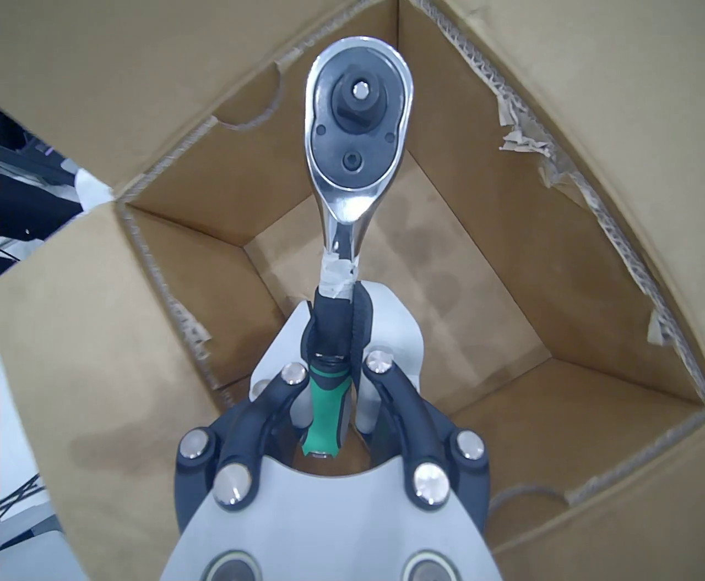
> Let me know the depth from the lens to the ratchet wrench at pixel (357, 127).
85 mm
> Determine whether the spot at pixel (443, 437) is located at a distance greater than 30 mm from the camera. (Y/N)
Y
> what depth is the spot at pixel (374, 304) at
106 mm
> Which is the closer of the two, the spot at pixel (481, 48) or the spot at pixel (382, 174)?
The spot at pixel (382, 174)
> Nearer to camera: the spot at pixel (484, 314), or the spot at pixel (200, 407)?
The spot at pixel (200, 407)
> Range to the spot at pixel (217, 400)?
161 mm
